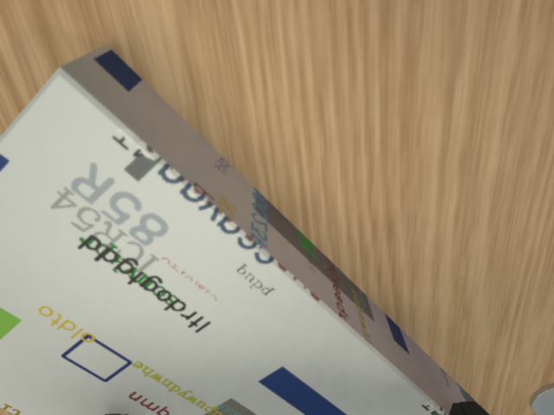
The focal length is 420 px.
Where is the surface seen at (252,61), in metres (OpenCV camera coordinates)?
(-0.006, -0.033, 0.096)

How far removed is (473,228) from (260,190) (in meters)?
0.06

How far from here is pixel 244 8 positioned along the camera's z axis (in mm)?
91

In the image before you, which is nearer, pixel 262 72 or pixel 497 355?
pixel 262 72

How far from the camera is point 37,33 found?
0.302 ft

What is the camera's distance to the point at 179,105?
0.10 meters

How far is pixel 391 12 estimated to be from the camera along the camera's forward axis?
0.09m

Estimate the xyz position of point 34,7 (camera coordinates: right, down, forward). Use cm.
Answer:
(-5.2, -4.3, 9.0)

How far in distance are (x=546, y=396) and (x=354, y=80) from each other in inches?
5.59

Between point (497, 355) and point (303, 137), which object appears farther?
point (497, 355)

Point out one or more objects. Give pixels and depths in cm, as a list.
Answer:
- box (173, 276): 9.4 cm

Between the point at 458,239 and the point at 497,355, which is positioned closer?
the point at 458,239

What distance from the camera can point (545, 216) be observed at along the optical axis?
11.9cm

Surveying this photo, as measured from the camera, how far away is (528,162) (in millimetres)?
111

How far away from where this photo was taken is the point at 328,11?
0.09m

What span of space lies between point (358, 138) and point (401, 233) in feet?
0.11

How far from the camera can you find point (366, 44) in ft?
0.31

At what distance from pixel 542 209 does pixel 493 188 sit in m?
0.02
